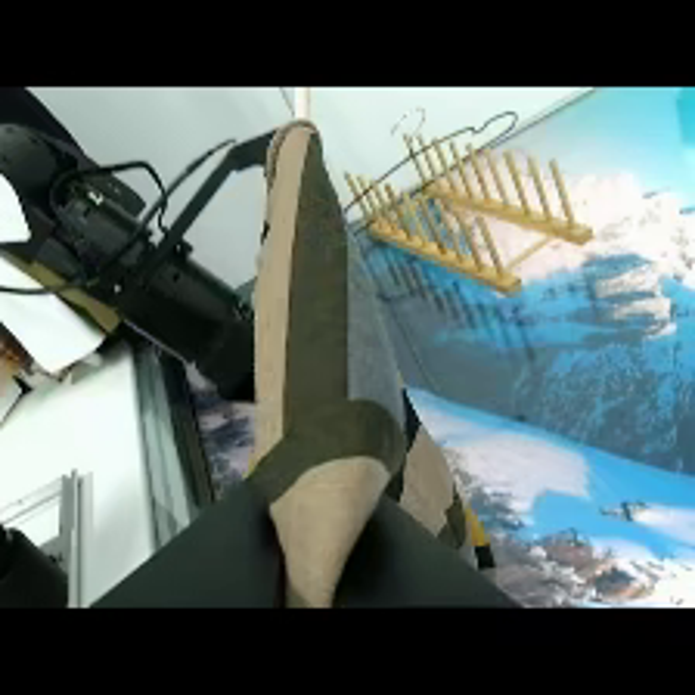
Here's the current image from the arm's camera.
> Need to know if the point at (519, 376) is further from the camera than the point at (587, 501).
Yep.
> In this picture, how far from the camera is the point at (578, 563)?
48.8 cm.
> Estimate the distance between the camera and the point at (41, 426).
101.6 cm.
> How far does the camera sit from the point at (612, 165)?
86.5 cm.
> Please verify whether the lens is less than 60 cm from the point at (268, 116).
Nope.
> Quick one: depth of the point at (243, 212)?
107.7 cm.
